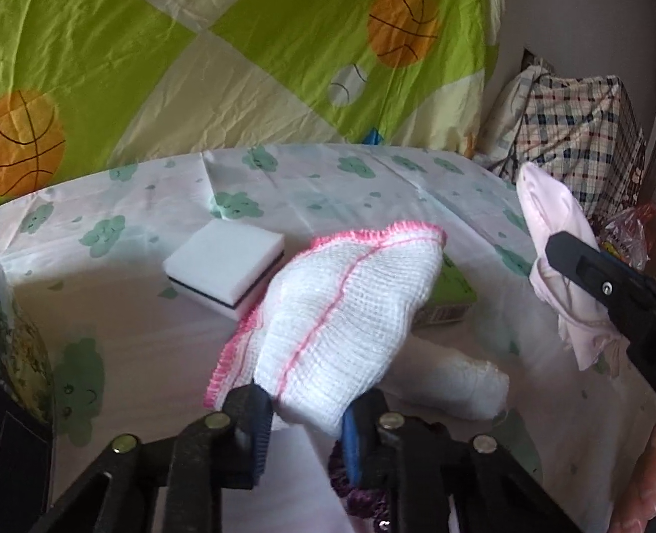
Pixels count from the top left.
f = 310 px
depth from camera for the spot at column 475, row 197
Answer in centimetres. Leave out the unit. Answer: 38.1
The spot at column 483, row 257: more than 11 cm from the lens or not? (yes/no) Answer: yes
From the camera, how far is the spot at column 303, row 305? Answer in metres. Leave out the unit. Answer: 0.103
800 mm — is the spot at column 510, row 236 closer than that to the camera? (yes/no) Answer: yes
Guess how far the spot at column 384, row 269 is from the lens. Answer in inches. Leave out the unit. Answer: 4.3
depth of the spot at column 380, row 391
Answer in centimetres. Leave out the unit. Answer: 8.9
